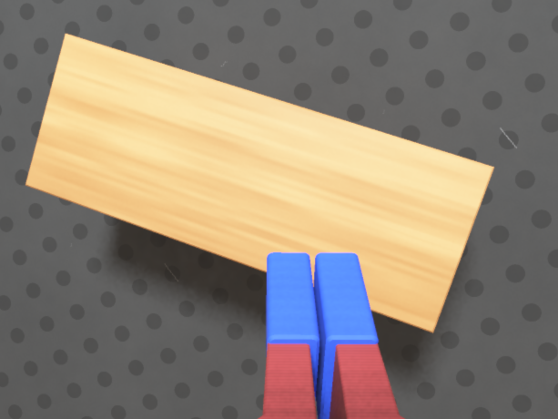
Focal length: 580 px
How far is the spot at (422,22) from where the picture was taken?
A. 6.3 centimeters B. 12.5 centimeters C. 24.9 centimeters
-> C
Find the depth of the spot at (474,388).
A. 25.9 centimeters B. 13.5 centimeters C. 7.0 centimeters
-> A
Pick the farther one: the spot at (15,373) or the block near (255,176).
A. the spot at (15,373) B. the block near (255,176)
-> A
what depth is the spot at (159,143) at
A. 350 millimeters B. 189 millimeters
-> B
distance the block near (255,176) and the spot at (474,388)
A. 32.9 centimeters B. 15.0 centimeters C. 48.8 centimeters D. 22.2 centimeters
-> B
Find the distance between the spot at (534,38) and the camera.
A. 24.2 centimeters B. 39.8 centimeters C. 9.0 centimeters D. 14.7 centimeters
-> A
